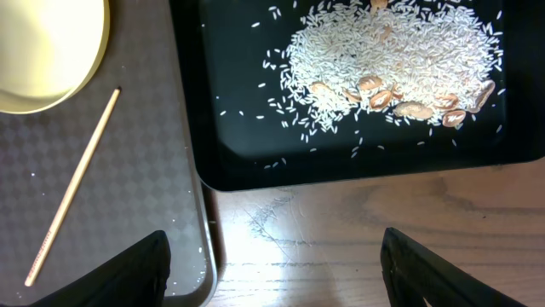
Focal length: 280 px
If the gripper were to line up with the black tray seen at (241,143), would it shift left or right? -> Left
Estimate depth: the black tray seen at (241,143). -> 25.7 cm
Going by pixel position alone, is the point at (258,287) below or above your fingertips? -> Below
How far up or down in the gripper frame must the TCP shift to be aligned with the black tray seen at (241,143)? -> Down by 2.9 cm
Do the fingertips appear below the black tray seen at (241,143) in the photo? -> Yes
